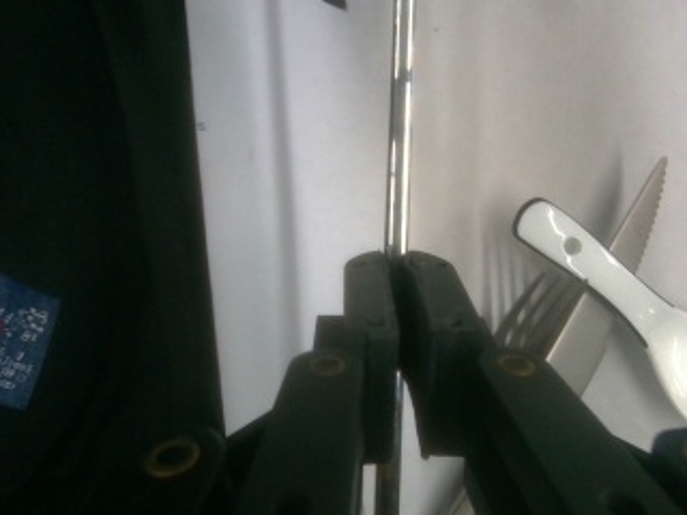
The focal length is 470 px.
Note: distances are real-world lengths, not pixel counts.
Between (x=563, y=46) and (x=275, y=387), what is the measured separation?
171mm

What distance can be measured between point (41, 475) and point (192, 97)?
0.189 meters

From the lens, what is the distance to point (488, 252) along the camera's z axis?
17.9 centimetres

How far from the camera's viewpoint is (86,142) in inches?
7.51

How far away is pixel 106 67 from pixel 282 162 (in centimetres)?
8.5

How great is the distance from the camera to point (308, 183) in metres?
0.171

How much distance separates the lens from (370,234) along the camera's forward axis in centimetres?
17.3

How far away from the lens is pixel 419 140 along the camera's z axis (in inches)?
6.87

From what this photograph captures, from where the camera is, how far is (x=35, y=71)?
7.25 inches

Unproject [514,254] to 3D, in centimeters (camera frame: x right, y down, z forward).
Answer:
(6.6, -0.1, 18.0)

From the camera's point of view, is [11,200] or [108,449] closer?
[11,200]

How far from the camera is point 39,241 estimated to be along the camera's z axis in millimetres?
191

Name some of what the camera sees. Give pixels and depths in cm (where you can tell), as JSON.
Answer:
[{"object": "fork", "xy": [533, 312], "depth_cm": 17.6}, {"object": "white ceramic spoon", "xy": [670, 331], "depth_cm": 17.1}, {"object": "serrated knife", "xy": [630, 230], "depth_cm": 16.7}, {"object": "thin metal chopstick", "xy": [400, 129]}]

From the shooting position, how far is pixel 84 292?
197mm

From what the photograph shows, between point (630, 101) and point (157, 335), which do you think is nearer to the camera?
point (630, 101)

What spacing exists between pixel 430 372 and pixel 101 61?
0.184 metres

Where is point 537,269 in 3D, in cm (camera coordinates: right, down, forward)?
(7.6, 0.5, 18.1)

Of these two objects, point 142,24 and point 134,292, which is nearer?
point 142,24
